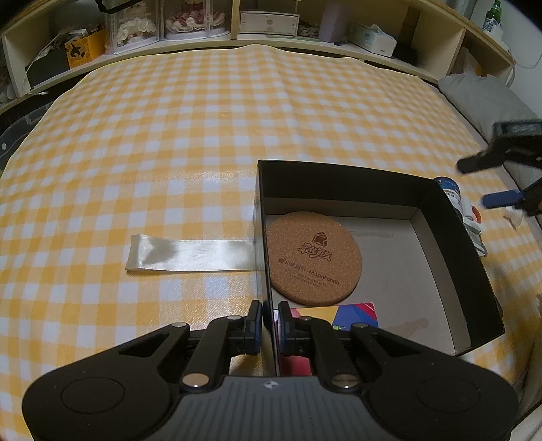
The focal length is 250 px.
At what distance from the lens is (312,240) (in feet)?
0.770

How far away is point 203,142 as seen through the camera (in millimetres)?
298

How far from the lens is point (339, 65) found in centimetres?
48.5

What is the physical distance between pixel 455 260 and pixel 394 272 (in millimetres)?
70

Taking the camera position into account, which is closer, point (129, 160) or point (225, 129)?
point (129, 160)

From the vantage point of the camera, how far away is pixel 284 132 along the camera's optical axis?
328mm

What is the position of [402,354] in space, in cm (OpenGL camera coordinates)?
(4.5, -3.7, -7.3)

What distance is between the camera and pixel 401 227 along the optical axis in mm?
268

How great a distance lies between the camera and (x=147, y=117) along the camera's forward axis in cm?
31.1

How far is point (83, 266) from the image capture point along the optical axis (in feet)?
0.634

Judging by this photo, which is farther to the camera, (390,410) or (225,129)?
(225,129)

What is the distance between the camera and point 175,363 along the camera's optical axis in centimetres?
7.1

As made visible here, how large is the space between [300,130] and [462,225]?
252mm

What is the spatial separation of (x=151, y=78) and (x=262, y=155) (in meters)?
0.319

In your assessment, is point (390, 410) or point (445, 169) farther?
point (445, 169)

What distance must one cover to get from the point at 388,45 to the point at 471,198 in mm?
598

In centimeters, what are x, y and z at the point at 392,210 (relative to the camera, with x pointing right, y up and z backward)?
(13.8, 4.2, -26.1)

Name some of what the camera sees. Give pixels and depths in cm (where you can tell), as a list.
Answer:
- round cork coaster (313, 258): 22.4 cm
- black open box (454, 217): 20.6 cm
- white ribbon (189, 255): 21.5 cm
- grey pillow (481, 94)
- colourful card (342, 313): 18.5 cm
